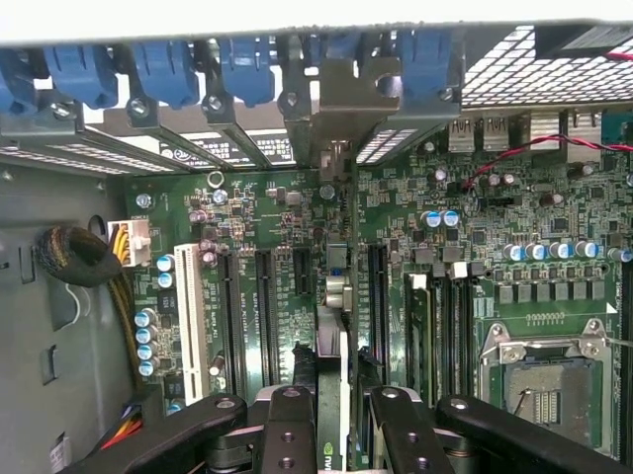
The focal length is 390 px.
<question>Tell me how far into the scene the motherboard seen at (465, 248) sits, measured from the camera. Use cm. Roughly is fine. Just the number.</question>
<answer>22</answer>
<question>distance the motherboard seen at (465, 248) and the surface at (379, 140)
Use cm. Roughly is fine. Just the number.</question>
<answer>11</answer>
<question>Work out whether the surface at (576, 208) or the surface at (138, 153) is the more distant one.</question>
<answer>surface at (576, 208)</answer>
